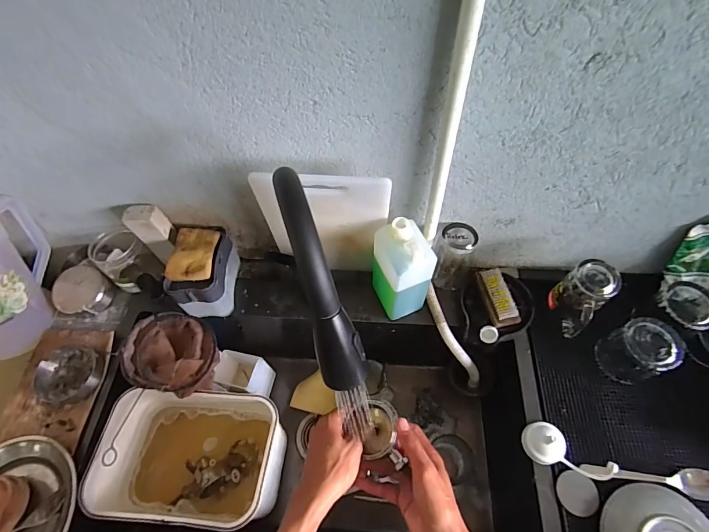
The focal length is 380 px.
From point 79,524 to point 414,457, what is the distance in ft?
1.634

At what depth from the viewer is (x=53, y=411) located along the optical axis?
65.8 cm

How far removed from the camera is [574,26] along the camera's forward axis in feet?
1.235

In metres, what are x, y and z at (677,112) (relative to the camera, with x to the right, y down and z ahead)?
(0.382, -0.181, 0.452)

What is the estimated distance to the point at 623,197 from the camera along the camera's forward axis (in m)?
0.582

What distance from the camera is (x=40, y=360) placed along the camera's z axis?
2.185 feet

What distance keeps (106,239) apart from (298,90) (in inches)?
20.24

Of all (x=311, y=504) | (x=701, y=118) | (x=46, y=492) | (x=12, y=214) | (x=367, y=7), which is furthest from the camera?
(x=12, y=214)

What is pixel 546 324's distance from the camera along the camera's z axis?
2.263 ft

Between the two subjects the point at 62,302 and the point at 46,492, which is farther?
the point at 62,302

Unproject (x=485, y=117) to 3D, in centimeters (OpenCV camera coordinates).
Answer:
(16.1, -18.3, 47.2)

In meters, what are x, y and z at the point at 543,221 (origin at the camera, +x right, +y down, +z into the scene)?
(0.318, -0.075, 0.646)

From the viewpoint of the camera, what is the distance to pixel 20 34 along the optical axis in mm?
423

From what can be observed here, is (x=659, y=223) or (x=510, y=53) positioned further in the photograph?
(x=659, y=223)

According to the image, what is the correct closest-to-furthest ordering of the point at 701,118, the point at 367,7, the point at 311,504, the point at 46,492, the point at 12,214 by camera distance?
the point at 367,7 → the point at 311,504 → the point at 701,118 → the point at 46,492 → the point at 12,214

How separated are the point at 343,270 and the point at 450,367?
0.314 m

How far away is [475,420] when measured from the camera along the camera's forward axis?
826 millimetres

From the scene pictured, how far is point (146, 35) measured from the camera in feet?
1.337

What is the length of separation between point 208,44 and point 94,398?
0.598m

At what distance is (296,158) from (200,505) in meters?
0.639

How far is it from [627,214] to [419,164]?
0.356m

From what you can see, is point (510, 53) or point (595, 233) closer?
point (510, 53)

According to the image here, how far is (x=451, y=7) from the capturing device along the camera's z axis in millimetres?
368
